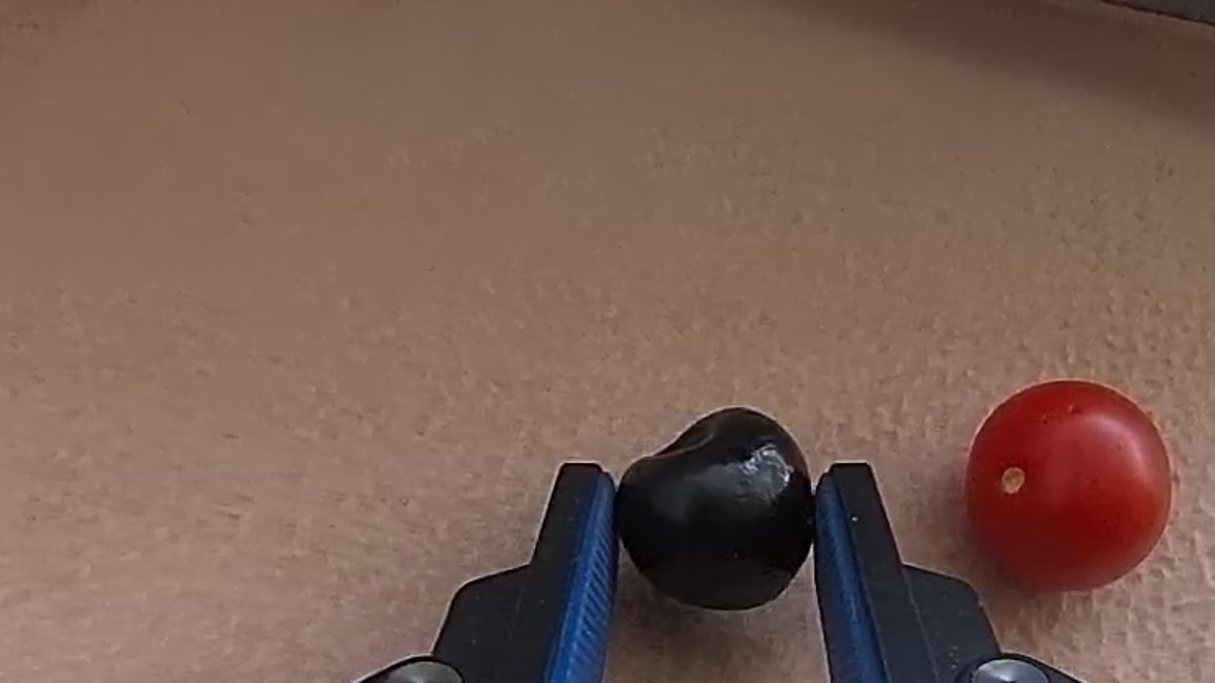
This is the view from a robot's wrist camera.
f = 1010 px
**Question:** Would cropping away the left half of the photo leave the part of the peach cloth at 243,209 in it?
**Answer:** no

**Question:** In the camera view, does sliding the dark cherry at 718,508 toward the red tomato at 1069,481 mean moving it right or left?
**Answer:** right

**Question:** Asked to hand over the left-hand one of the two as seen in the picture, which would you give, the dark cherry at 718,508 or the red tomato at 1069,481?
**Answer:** the dark cherry

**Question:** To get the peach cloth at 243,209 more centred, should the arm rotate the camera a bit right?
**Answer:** no

